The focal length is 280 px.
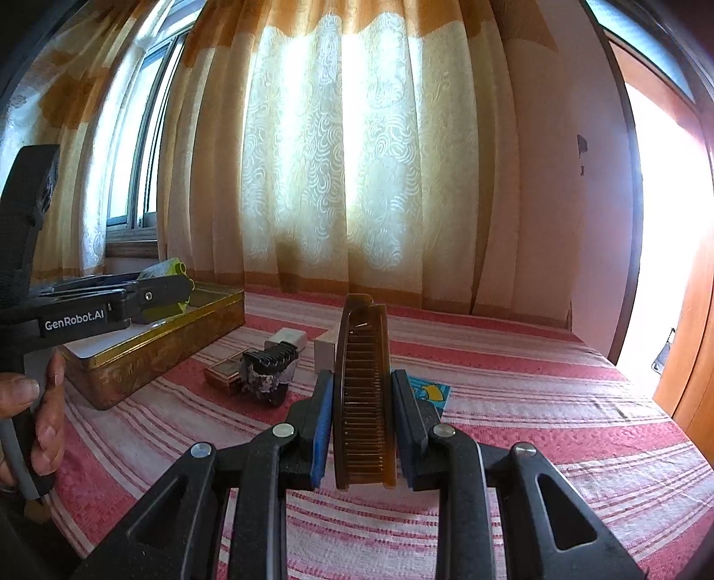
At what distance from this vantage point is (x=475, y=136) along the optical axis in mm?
420

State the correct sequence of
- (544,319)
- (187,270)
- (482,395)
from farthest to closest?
(187,270), (544,319), (482,395)

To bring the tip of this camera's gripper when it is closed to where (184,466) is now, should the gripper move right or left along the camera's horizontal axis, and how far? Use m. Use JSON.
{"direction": "left", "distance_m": 0.051}

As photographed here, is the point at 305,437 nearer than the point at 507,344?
Yes

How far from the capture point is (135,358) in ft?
0.64

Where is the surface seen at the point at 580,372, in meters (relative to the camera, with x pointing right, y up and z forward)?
(0.336, -0.100, 0.310)

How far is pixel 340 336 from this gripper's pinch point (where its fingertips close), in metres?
0.03

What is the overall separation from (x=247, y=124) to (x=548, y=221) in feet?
2.21

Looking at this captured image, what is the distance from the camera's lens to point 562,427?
199 millimetres

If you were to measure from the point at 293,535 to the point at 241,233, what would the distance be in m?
0.60

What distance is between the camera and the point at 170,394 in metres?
0.20

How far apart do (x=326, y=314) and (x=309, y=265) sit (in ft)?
0.47

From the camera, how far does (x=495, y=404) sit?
245mm

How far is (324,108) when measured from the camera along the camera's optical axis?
1.457 feet

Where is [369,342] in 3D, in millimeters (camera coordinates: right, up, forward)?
(4, -16, 127)

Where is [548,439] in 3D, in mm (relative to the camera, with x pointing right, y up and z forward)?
(172, -121, 186)

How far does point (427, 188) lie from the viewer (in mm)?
503

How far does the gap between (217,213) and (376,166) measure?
1.239 feet

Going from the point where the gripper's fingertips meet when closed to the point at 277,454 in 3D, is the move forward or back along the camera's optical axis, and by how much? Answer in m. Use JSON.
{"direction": "back", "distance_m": 0.063}

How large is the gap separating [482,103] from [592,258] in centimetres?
44.8

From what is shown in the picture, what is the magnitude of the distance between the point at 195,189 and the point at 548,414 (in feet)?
2.61

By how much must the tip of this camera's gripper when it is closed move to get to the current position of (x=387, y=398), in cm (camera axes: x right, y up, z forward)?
(1.0, 0.0, -2.3)

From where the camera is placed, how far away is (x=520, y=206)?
44.9 centimetres

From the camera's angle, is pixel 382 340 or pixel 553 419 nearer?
pixel 382 340

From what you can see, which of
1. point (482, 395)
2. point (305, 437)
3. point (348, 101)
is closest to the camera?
point (305, 437)

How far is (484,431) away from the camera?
0.21 metres

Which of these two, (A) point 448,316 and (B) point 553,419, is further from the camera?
(A) point 448,316
